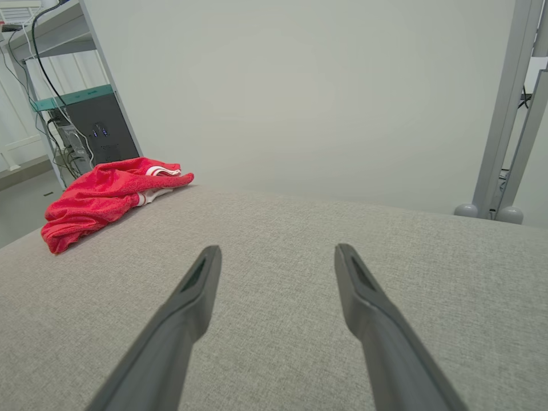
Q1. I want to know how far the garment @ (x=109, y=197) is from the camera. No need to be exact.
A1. ~15 inches.

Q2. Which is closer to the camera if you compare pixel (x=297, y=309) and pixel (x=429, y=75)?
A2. Pixel (x=297, y=309).

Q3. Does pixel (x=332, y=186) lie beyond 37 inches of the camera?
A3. No.

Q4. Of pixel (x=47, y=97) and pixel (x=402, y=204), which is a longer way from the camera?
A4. Pixel (x=47, y=97).

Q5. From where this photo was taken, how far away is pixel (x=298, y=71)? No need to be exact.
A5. ~23 inches.

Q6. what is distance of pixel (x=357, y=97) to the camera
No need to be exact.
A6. ~22 inches.

